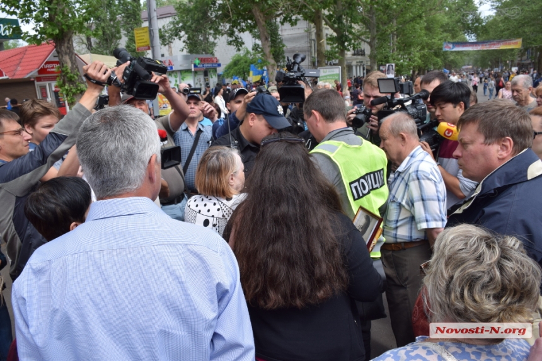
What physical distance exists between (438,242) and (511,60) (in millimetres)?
78340

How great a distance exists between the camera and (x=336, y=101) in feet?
9.46

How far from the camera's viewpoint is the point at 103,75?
8.26 ft

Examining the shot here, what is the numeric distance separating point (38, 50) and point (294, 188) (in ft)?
72.2

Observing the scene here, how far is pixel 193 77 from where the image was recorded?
30344 mm

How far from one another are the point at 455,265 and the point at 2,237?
283cm

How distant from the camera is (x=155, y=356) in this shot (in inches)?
47.3

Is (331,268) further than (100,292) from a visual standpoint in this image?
Yes

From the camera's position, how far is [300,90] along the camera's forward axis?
410 cm

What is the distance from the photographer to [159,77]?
3215 mm

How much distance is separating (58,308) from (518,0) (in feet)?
130

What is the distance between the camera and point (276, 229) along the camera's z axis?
1.72 m

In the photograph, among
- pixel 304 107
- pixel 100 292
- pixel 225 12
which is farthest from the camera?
pixel 225 12

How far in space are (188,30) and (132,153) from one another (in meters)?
30.6

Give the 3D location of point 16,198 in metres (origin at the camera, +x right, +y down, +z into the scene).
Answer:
(-1.77, 0.12, 2.70)

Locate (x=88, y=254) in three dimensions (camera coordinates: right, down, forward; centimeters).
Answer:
(-57, 23, 121)

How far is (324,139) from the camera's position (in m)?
2.92

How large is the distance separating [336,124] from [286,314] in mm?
1588

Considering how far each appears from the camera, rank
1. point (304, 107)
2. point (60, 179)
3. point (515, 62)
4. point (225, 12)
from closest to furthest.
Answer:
point (60, 179) → point (304, 107) → point (225, 12) → point (515, 62)

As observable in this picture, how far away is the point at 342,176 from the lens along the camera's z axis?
249 centimetres

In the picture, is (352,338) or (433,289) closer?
(433,289)

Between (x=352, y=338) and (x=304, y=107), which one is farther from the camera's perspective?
(x=304, y=107)

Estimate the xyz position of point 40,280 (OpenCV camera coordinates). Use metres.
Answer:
(-0.73, 0.31, 1.23)
